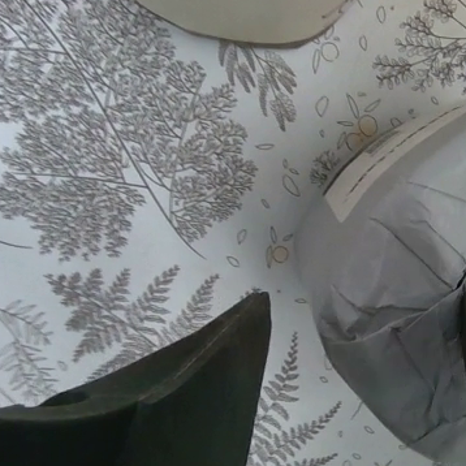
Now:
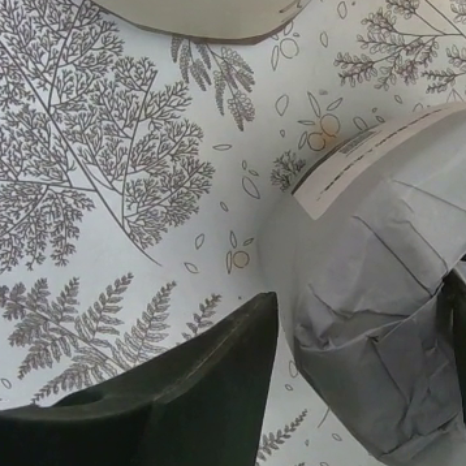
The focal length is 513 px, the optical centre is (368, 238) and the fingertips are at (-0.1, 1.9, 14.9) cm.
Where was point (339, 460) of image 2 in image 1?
[371, 452]
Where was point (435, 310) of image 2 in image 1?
[457, 302]
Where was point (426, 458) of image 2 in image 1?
[454, 445]
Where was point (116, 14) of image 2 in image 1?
[169, 21]
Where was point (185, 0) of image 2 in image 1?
[236, 8]
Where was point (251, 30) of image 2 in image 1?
[294, 35]
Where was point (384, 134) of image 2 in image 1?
[405, 134]
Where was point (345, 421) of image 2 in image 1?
[375, 411]
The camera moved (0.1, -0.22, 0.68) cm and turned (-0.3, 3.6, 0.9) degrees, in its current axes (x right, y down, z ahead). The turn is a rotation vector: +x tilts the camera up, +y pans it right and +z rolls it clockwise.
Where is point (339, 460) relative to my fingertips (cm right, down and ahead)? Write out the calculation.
In image 1: (371, 452)
Lens distortion: small, but there's too little parallax to triangulate reliably
Depth by eye ~ 25.7 cm
Right of the camera = (x - centre x) * depth / focal length = (339 - 368) * 25.7 / 513 = -1.5 cm
Down from the camera = (y - centre y) * depth / focal length = (460 - 238) * 25.7 / 513 = 11.1 cm
From the fingertips = (right, down, depth) - fingertips = (-1.5, 11.1, 25.7) - (-0.1, 1.9, 14.9) = (-1.4, 9.2, 10.8) cm
If I closed now, would that point be between the fingertips? no
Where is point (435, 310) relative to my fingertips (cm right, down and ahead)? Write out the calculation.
In image 1: (457, 302)
Lens distortion: too large to triangulate
Depth by eye ~ 13.2 cm
Right of the camera = (x - centre x) * depth / focal length = (435 - 368) * 13.2 / 513 = 1.7 cm
Down from the camera = (y - centre y) * depth / focal length = (310 - 238) * 13.2 / 513 = 1.9 cm
From the fingertips = (right, down, depth) - fingertips = (1.7, 1.9, 13.2) - (-0.1, 1.9, 14.9) = (1.8, 0.0, -1.7) cm
If I closed now, would that point be between the fingertips? maybe
